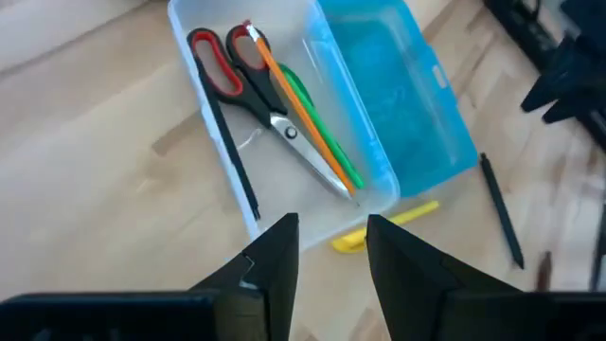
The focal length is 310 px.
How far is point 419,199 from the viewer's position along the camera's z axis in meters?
0.330

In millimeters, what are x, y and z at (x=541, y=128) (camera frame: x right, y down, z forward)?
(372, -72, 479)

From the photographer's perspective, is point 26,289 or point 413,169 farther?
point 413,169

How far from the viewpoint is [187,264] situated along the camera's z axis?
21.9 centimetres

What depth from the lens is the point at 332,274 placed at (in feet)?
0.866

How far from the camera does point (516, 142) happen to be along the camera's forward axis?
0.438m

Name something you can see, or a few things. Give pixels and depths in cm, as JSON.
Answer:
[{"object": "orange pencil", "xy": [301, 114], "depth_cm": 27.3}, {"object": "tray", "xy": [285, 203], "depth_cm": 26.0}, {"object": "green pen", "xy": [327, 137], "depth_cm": 27.9}, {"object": "dark pen", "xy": [228, 142], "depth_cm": 23.6}]

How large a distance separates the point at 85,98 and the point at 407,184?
0.282m

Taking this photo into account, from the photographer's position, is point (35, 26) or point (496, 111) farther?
point (496, 111)

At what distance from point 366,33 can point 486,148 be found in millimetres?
218

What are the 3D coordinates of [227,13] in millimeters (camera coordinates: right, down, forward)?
(-69, -142, 270)

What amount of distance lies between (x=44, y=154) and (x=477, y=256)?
0.408 meters

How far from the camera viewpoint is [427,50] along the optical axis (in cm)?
35.8

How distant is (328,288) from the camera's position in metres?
0.259

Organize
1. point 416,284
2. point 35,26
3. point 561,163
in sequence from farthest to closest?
point 561,163, point 35,26, point 416,284

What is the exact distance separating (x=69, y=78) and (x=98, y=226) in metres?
0.109

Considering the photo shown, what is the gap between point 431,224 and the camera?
0.327m

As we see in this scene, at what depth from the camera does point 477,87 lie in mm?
433
